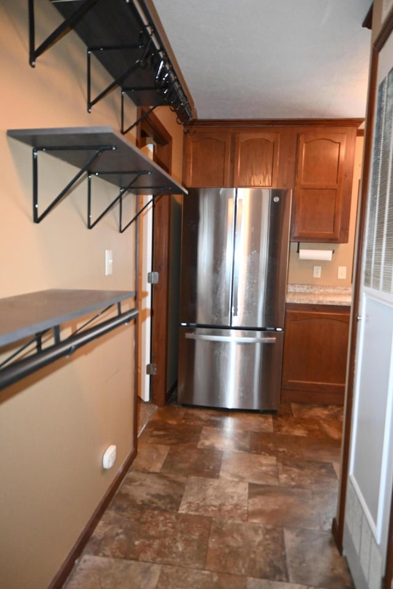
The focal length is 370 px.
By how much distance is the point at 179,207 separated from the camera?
3.24 meters

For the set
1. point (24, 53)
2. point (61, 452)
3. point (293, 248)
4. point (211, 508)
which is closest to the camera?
point (24, 53)

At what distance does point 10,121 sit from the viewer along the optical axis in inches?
38.5

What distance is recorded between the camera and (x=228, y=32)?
188cm

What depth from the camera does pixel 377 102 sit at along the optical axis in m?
1.38

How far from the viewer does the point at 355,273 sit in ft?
5.03

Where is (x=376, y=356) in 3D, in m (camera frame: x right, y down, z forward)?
(0.63, 0.22, 1.30)

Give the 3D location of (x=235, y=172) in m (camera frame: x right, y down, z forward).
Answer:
(0.34, -1.06, 3.22)

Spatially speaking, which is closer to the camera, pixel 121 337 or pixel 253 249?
pixel 121 337

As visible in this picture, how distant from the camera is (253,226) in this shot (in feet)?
9.14

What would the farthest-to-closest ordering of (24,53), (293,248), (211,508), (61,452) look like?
(293,248)
(211,508)
(61,452)
(24,53)

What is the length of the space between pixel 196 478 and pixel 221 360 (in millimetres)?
1017

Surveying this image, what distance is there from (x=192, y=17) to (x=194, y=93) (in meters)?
0.88

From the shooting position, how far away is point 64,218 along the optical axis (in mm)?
1302

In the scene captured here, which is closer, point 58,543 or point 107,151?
point 107,151

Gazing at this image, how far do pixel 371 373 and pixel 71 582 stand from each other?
4.49ft

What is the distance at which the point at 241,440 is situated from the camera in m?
2.54

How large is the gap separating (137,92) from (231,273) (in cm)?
147

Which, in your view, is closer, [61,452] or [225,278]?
[61,452]

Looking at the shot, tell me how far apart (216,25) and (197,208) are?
1.22 metres

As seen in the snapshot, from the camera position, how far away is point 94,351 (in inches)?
62.5

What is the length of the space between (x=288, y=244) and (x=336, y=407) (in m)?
1.44

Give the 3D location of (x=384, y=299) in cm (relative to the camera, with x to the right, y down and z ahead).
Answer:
(62, 2, 123)
